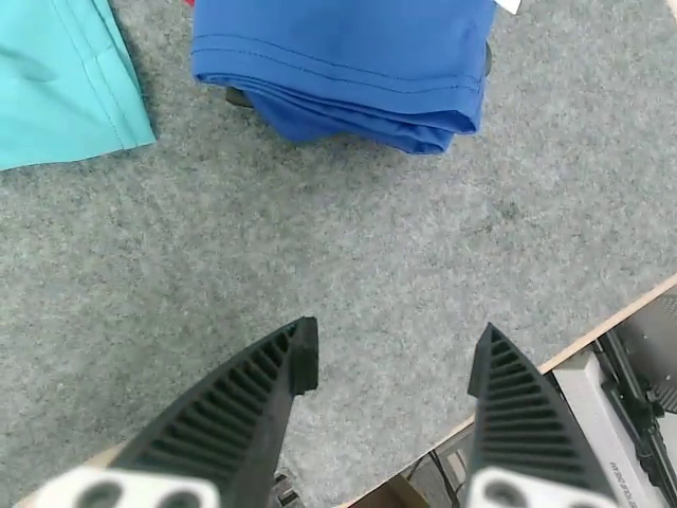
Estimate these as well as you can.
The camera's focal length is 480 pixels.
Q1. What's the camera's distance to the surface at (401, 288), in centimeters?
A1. Estimated at 29.5 centimeters.

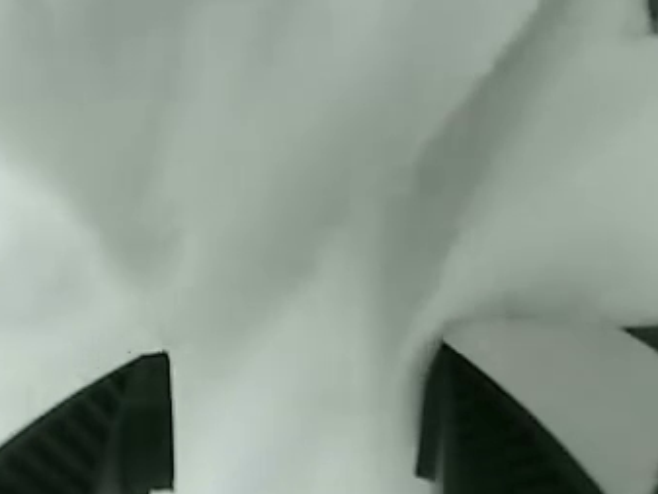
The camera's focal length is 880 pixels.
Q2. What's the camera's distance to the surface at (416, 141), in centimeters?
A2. Estimated at 15.2 centimeters.

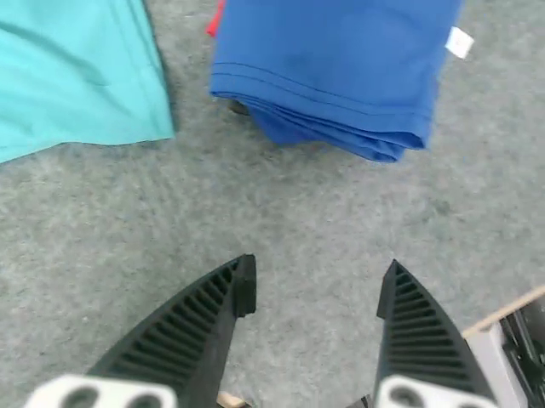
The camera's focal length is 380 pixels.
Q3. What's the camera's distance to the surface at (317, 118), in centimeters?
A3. Estimated at 24.2 centimeters.

